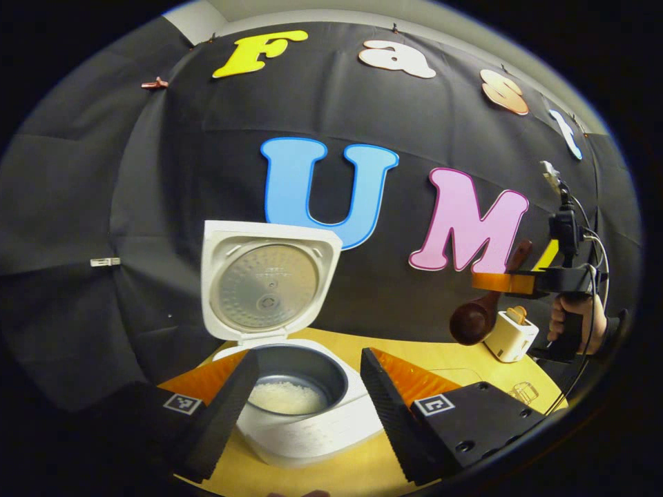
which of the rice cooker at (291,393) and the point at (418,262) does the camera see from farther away The point at (418,262) is further away.
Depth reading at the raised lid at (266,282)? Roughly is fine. About 14 inches from the camera.
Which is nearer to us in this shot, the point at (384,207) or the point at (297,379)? Going with the point at (297,379).
